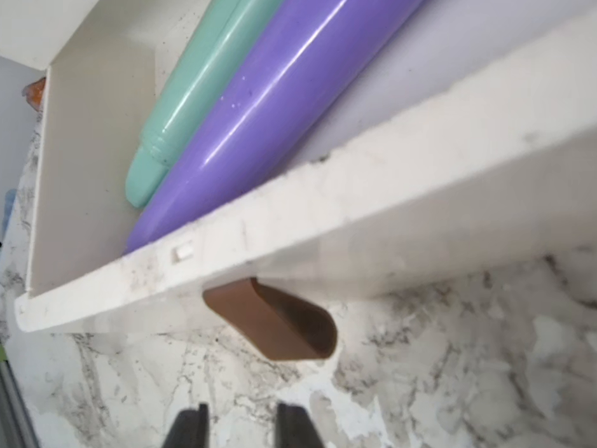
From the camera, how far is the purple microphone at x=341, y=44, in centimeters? roughly 13.3 centimeters
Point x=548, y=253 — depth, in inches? roughly 5.0 inches
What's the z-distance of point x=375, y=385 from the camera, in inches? roughly 6.1 inches
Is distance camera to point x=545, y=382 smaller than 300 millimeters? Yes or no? yes
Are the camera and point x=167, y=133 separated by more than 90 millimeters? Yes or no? yes
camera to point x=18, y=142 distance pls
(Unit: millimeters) roughly 519 millimeters
